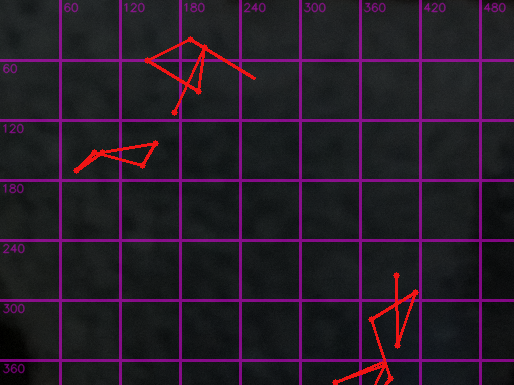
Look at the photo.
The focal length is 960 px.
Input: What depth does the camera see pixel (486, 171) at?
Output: 11.6 cm
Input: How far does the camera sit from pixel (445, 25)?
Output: 11.0 cm
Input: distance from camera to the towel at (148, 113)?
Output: 10.5 cm
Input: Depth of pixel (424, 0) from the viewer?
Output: 11.7 cm
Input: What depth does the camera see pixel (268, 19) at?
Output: 10.7 cm
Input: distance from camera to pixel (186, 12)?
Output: 10.3 cm
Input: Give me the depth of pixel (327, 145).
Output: 10.8 cm
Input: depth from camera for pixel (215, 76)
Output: 10.4 cm
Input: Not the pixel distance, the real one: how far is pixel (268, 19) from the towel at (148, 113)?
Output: 1.7 cm
